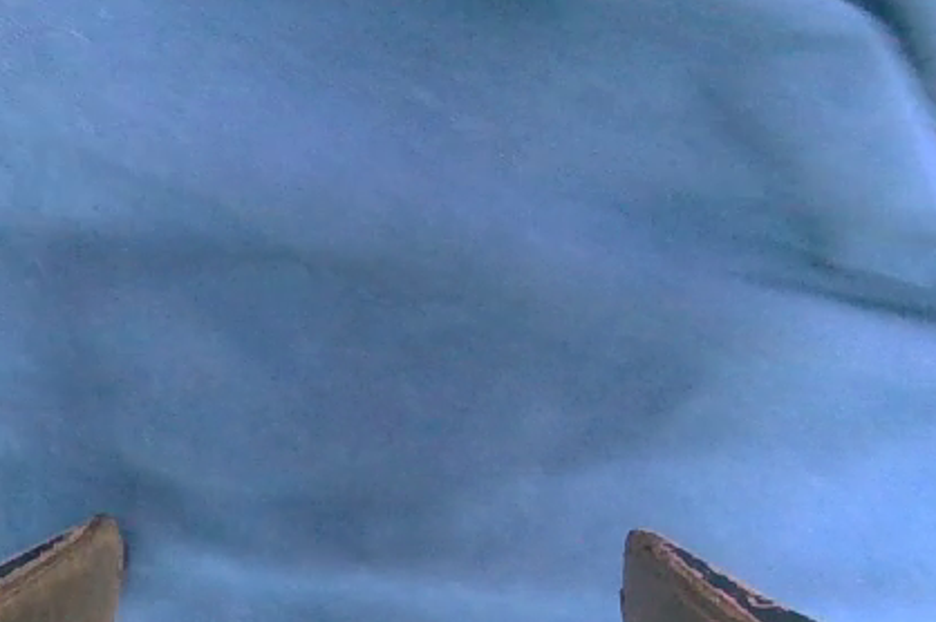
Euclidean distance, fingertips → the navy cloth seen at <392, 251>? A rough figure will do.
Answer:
5 centimetres, roughly.
